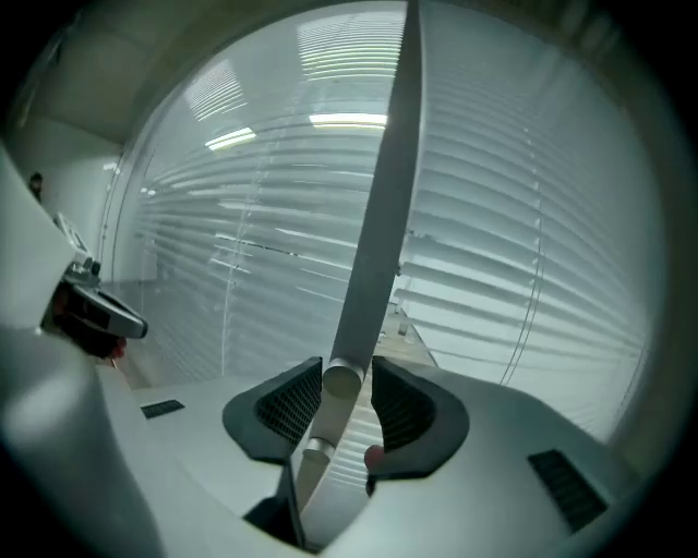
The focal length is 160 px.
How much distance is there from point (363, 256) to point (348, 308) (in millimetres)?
37

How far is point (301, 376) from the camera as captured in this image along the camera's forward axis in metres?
0.078

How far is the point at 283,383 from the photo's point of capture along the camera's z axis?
65 millimetres

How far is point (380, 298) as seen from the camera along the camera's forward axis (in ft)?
0.352

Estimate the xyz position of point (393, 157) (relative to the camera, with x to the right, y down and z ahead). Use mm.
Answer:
(36, -91, 107)

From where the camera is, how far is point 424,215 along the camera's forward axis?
0.152 meters

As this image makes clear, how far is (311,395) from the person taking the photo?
87mm

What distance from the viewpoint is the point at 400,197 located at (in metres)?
0.114

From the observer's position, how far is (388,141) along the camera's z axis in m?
0.106

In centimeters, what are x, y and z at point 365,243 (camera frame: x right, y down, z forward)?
(1.3, -2.2, 11.0)

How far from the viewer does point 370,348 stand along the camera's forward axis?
0.347ft

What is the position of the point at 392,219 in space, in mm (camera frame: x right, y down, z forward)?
(33, -42, 114)

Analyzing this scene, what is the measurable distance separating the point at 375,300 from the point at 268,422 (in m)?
0.089

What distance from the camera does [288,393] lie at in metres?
0.067
